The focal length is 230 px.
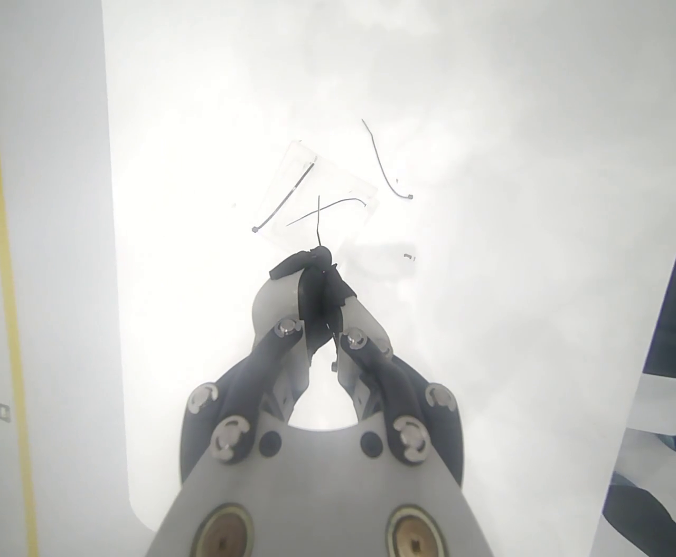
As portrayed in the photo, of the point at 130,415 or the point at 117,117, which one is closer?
the point at 117,117

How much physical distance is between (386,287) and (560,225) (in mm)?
159

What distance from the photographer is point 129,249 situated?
32.2cm

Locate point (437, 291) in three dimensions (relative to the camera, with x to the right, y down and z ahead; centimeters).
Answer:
(11.4, 1.5, 23.9)

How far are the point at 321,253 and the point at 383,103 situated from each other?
0.637 ft

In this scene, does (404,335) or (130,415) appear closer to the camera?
(404,335)

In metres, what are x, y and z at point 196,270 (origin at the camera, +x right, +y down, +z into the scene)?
(-0.166, -0.008, 0.304)

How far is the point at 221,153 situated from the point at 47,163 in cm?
28.0

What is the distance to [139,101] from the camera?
291 mm

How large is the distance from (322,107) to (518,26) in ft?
0.578

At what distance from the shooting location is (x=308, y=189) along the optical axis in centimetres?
25.8

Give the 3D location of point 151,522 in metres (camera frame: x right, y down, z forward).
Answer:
(-0.287, 0.409, 0.390)

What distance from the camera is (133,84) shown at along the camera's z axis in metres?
0.289

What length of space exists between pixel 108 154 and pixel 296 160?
0.853 ft

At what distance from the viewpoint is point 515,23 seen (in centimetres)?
19.9

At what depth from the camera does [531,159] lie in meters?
0.208

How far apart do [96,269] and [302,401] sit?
34.9 cm

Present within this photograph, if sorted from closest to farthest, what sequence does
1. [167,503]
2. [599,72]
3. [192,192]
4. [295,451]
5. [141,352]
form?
[295,451] < [599,72] < [192,192] < [141,352] < [167,503]

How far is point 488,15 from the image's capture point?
7.99 inches

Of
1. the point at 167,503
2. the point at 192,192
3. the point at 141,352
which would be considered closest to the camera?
the point at 192,192

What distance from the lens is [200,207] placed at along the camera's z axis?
0.955 ft

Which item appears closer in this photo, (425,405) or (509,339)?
(425,405)

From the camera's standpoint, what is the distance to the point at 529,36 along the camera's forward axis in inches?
7.80
